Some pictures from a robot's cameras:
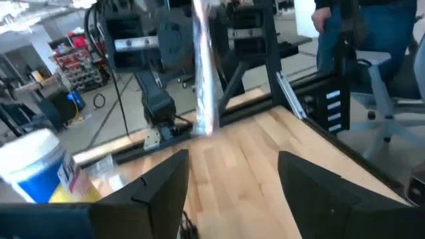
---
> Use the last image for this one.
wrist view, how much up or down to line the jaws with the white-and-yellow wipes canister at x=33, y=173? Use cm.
down 16.1 centimetres
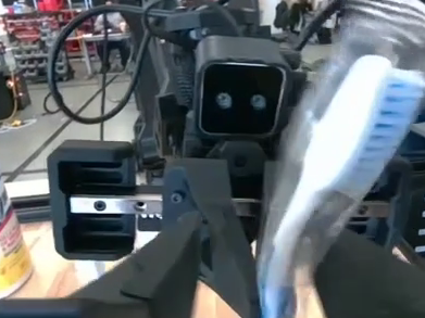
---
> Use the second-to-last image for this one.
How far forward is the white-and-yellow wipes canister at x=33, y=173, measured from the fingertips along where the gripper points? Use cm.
23.0 centimetres
